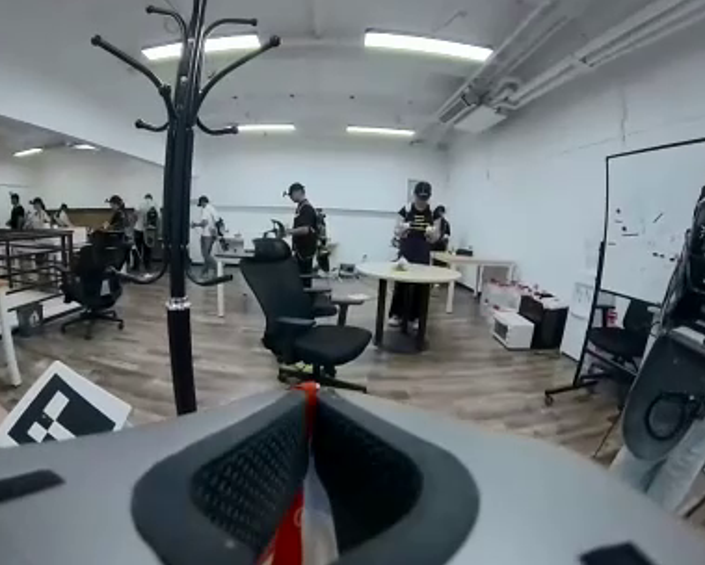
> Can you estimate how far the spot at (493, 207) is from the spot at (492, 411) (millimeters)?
3398 mm
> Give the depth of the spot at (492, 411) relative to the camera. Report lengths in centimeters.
174.8 cm
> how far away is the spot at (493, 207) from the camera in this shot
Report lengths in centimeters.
417.2 cm
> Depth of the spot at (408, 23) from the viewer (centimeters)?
249.5 cm
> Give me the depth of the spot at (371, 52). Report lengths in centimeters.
295.1 cm
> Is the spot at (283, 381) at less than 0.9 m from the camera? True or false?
False
